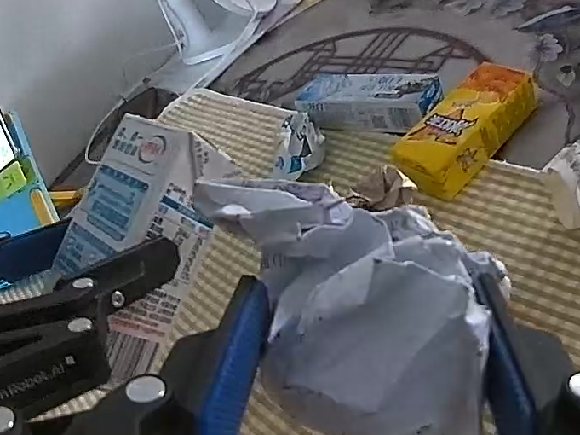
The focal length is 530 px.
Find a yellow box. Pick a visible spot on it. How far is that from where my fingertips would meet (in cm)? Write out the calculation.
Where the fingertips would meet: pixel (371, 299), depth ≈ 12.9 cm
Yellow box: pixel (473, 122), depth ≈ 41.9 cm
Forward = object depth - fingertip depth = 41.9 - 12.9 = 29.0 cm
Right of the fingertips ≈ 8.4 cm
Down from the fingertips ≈ -6.2 cm
Total distance = sqrt(forward^2 + right^2 + down^2) = sqrt(29.0^2 + 8.4^2 + (-6.2)^2) = 30.8 cm
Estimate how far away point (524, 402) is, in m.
0.074
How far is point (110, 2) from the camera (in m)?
0.771
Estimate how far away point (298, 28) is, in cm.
77.7
